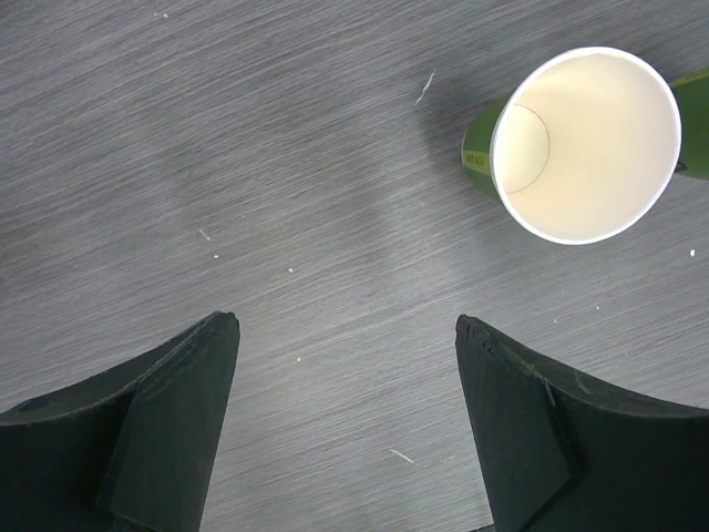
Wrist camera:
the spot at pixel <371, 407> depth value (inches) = 14.1
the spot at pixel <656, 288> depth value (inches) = 13.3
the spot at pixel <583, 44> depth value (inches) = 11.4
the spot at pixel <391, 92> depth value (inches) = 11.6
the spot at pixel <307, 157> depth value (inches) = 12.0
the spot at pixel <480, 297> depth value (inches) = 13.2
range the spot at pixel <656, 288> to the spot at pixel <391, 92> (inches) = 10.0
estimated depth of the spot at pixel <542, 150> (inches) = 11.9
